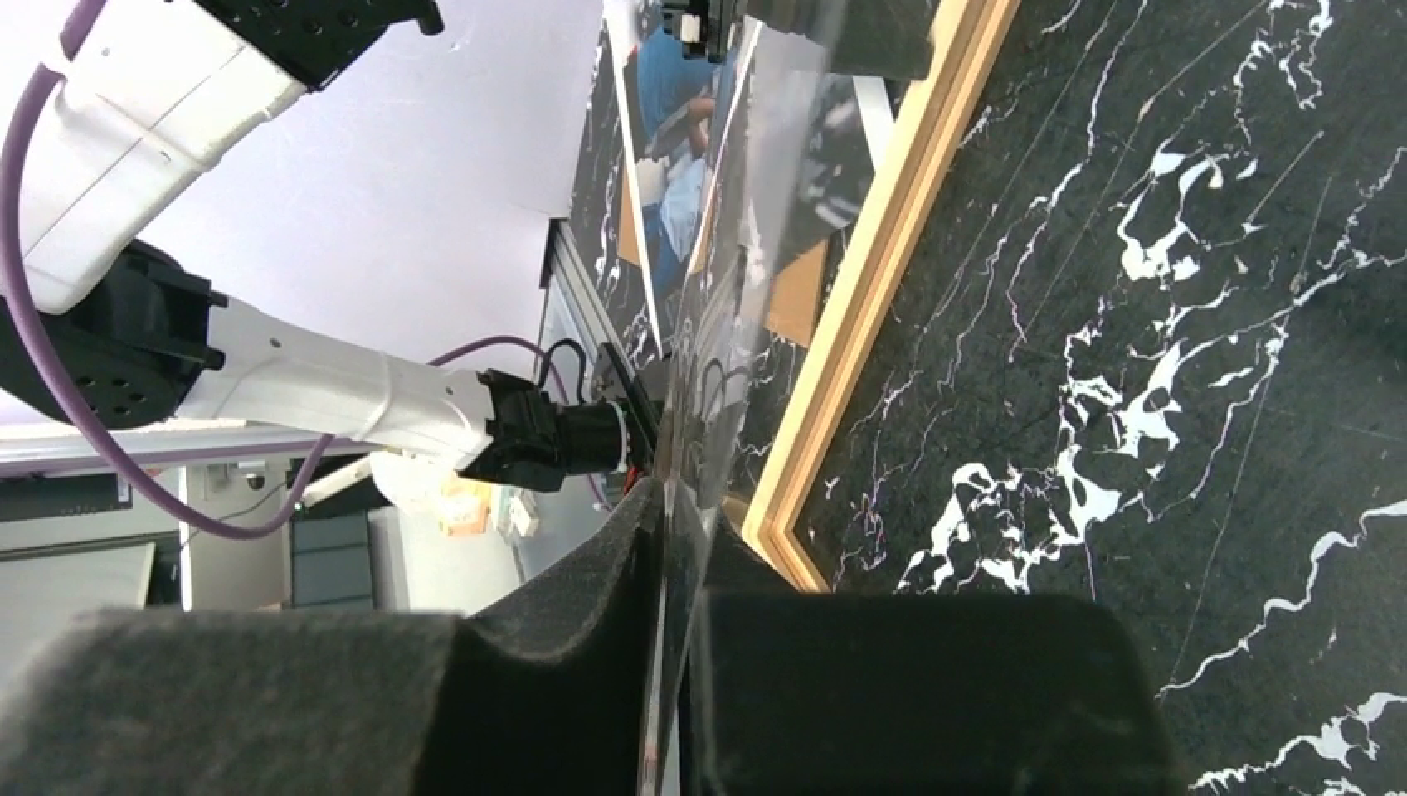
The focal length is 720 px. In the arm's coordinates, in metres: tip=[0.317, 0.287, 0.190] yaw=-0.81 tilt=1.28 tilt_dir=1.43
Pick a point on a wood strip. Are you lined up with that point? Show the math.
Wood strip: at (886, 199)
Going straight down, the gripper lands at: (1167, 452)
Offset right in the image ≈ -0.107 m
Offset up in the image ≈ 0.102 m
Image right, in the arm's axes = (cos(yaw), sin(yaw)) = (cos(-0.81), sin(-0.81)) = (0.689, -0.724)
Image up, in the arm's axes = (-sin(yaw), cos(yaw)) = (0.724, 0.689)
Move = offset right · image right + offset up · image up = -0.107 · (0.689, -0.724) + 0.102 · (0.724, 0.689) = (0.000, 0.148) m
New position = tip + move = (0.317, 0.287) + (0.000, 0.148) = (0.317, 0.435) m
Length of the move = √(0.000² + 0.148²) = 0.148 m
Lined up (within 0.02 m)? 0.148 ≥ 0.02, so no
